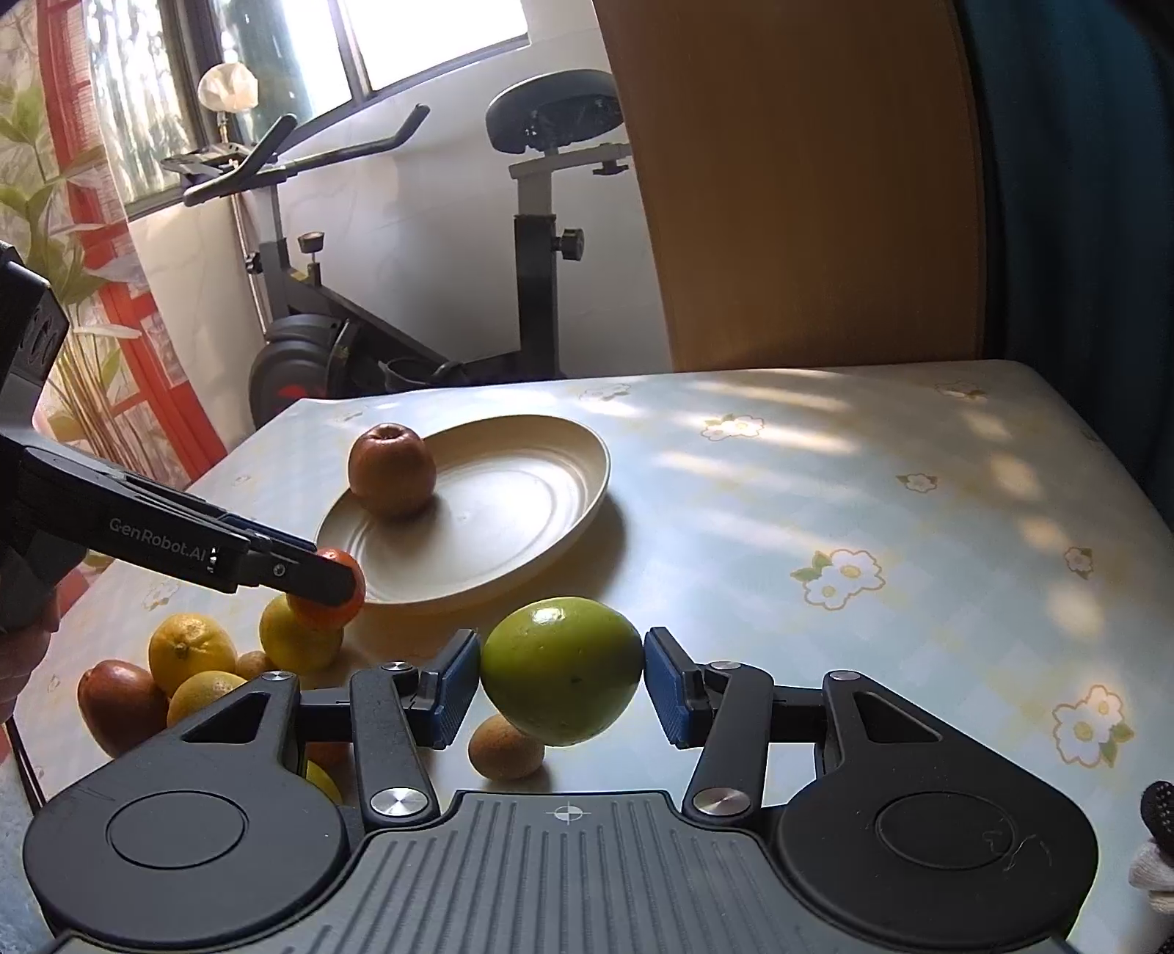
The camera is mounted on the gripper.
Which image direction, left or right, takes a centred tool toward the brown fruit at pixel 389,465? Answer in JSON.
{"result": "left"}

If this scene were split into depth-ordered layers for compositing, would the layer for the yellow-green fruit at pixel 564,660 sit below the layer for the brown fruit at pixel 389,465? Answer in JSON.
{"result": "no"}

